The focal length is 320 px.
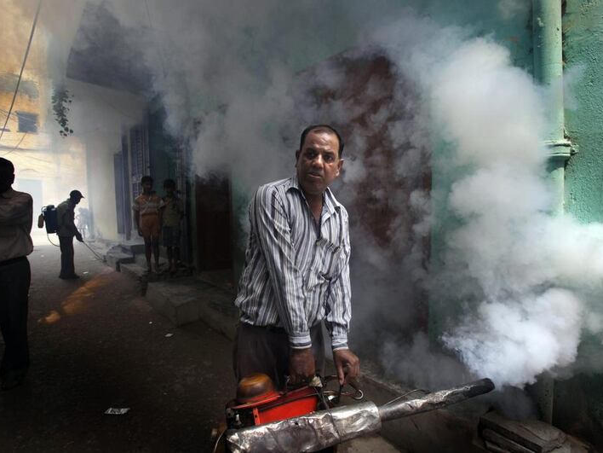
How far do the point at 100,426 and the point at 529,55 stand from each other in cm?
438

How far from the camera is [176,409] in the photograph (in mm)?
3049

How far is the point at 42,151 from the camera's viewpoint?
85.7 ft

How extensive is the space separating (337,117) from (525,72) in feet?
5.87

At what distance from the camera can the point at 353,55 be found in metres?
3.30

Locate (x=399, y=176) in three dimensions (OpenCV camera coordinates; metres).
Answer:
(0.90, -0.47, 2.97)

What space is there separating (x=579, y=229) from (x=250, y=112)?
161 inches

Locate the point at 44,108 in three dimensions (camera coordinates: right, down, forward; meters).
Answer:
(-20.57, -9.41, 24.83)

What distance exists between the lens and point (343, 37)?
132 inches

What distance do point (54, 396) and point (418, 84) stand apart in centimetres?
458

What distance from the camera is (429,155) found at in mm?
2652

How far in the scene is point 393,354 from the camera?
10.3ft

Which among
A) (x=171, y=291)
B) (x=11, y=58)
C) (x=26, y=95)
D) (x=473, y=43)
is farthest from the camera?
(x=26, y=95)

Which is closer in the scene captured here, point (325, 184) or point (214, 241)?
point (325, 184)

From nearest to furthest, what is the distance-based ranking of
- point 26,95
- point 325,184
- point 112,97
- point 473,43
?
point 325,184 → point 473,43 → point 112,97 → point 26,95

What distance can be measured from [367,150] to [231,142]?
9.38ft

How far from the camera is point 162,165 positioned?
8.68 meters

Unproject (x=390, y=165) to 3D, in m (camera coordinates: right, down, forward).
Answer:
(0.84, -0.58, 3.05)

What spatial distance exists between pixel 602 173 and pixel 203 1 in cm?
508

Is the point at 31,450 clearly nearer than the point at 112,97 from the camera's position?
Yes

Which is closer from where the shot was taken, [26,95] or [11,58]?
[11,58]

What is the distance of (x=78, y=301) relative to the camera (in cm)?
618

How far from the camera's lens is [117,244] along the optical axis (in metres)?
11.0
